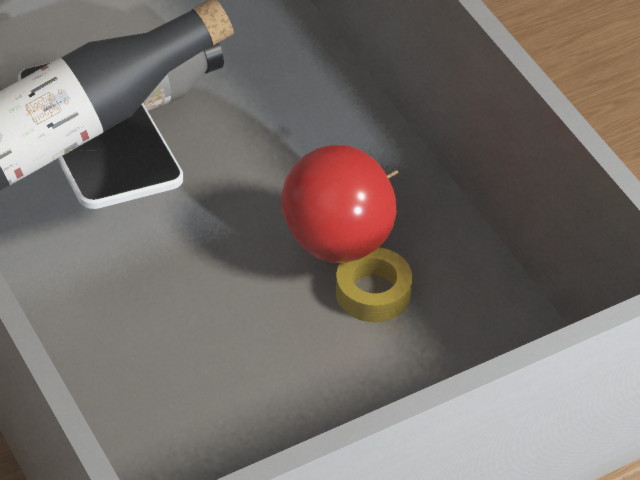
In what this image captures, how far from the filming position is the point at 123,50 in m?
1.371

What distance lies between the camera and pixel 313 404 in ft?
4.387

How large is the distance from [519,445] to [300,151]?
0.362m

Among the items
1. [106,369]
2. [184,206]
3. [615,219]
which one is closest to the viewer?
[615,219]

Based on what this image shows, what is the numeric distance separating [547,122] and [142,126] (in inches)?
11.68

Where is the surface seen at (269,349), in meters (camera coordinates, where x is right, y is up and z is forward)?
(-0.035, -0.076, 1.367)

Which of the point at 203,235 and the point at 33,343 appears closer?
the point at 33,343

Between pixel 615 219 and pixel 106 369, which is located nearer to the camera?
pixel 615 219

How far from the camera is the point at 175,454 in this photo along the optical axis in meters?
1.308

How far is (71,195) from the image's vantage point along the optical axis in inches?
57.34

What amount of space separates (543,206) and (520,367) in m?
0.228

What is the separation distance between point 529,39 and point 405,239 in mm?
241

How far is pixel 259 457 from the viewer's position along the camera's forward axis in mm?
1308

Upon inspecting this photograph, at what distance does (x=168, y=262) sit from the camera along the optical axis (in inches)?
55.76

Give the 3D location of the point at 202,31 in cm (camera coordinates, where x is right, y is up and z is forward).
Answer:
(-8.3, 14.7, 138.9)

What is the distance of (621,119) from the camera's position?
1524 millimetres

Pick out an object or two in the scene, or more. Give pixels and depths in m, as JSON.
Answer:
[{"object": "bottle", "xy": [96, 89], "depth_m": 1.359}]

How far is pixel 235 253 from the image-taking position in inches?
56.03
